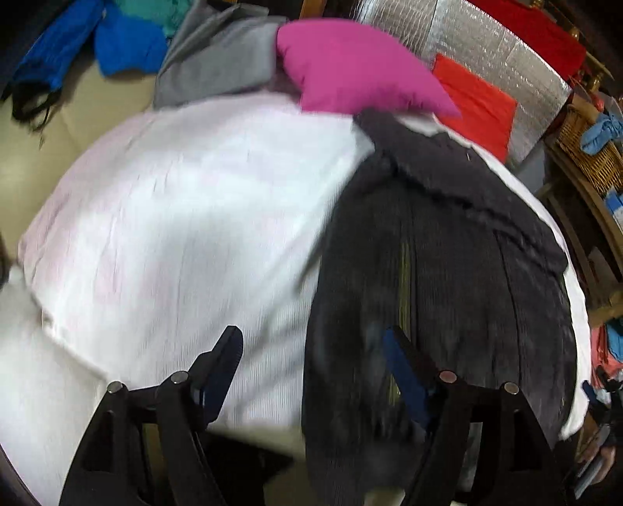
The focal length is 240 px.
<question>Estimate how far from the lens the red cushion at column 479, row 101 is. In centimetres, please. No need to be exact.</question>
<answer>Around 59 centimetres.</answer>
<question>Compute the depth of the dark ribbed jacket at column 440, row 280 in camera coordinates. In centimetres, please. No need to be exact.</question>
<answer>Around 22 centimetres.</answer>
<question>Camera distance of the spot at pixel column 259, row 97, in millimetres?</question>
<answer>Around 406 millimetres.</answer>
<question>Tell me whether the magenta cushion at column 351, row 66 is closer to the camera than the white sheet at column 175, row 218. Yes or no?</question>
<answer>No.</answer>
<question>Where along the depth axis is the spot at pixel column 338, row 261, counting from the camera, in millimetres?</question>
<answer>Around 197 millimetres.</answer>
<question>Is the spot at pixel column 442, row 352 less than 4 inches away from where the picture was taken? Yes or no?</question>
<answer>No.</answer>
